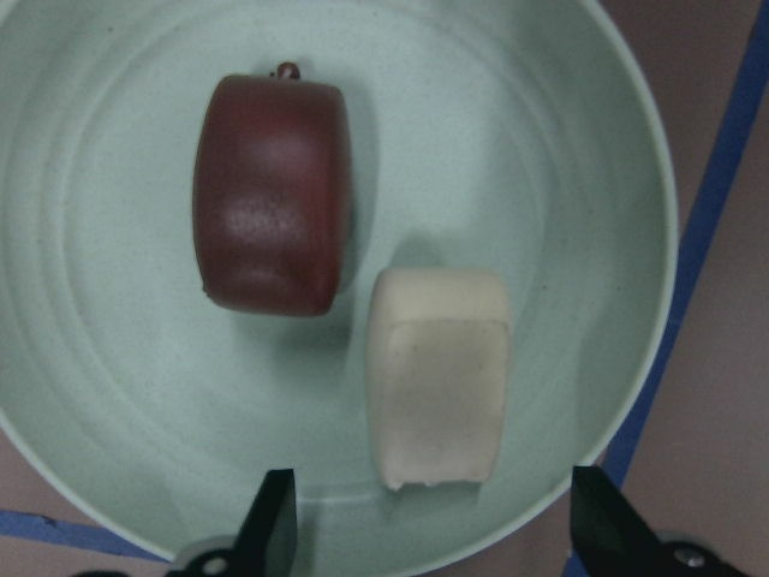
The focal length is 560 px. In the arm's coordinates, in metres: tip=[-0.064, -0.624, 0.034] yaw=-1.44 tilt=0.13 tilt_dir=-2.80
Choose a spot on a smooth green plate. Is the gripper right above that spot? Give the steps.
Smooth green plate: pixel (511, 153)
Spot straight below the gripper: (421, 438)
Offset right in the image ≈ 0.026 m
Offset up in the image ≈ 0.094 m
Image right, in the arm's axes = (cos(yaw), sin(yaw)) = (cos(-1.44), sin(-1.44)) = (0.130, -0.991)
Image up, in the arm's axes = (-sin(yaw), cos(yaw)) = (0.991, 0.130)
Move = offset right × image right + offset up × image up = 0.026 × (0.130, -0.991) + 0.094 × (0.991, 0.130) = (0.097, -0.014) m
Goal = tip + move = (-0.064, -0.624) + (0.097, -0.014) = (0.033, -0.638) m
Distance to move = √(0.097² + (-0.014)²) = 0.098 m
Lined up (within 0.02 m)? 0.098 ≥ 0.02, so no
